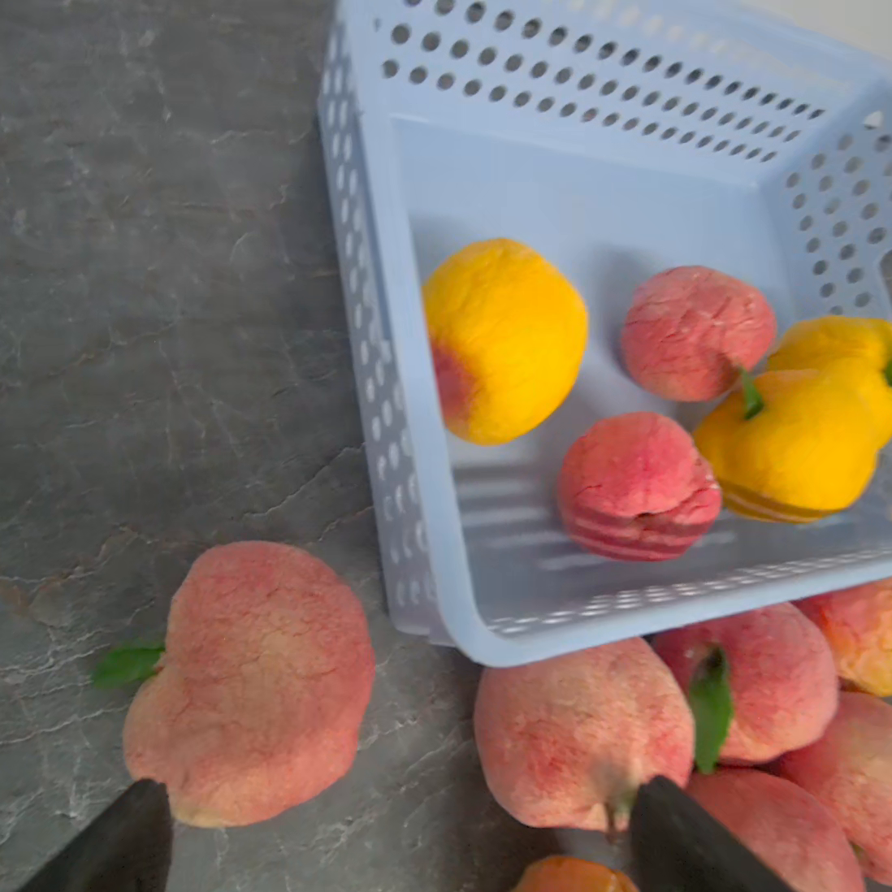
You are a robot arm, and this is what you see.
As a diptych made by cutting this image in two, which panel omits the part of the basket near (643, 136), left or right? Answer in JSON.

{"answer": "left"}

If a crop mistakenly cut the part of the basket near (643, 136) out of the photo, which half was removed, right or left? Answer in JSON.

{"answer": "right"}

